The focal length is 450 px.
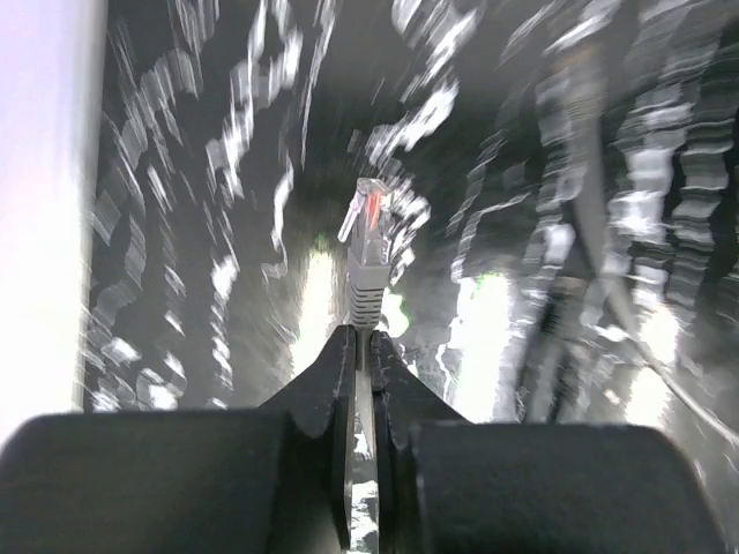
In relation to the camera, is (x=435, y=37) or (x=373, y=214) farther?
(x=435, y=37)

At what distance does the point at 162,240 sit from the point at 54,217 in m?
0.087

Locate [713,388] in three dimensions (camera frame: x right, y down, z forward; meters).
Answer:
(0.251, 0.079, 0.327)

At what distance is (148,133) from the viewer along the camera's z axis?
33.1cm

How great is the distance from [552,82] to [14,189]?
0.392m

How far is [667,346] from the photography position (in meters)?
0.326

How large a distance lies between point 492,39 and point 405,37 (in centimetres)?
6.0

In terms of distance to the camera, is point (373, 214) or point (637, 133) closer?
point (373, 214)

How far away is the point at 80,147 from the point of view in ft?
1.104

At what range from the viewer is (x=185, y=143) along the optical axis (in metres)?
0.331

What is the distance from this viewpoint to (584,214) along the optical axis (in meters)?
0.319

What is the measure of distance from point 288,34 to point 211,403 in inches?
11.12

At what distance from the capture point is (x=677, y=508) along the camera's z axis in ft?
0.109

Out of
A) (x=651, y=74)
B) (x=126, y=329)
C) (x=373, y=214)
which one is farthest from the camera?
(x=126, y=329)

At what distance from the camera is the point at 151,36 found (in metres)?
0.323

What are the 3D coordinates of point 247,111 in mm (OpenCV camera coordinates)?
(-90, -123, 325)

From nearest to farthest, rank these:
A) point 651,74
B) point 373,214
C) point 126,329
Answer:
point 373,214, point 651,74, point 126,329

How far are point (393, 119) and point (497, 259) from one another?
0.409ft

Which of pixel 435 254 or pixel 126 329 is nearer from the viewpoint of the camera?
pixel 435 254

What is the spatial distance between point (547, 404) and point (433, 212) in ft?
0.549

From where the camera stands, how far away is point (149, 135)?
13.06 inches

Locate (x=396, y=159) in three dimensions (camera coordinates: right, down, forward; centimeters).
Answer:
(1.8, -8.7, 32.3)

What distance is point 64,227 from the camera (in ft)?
1.128
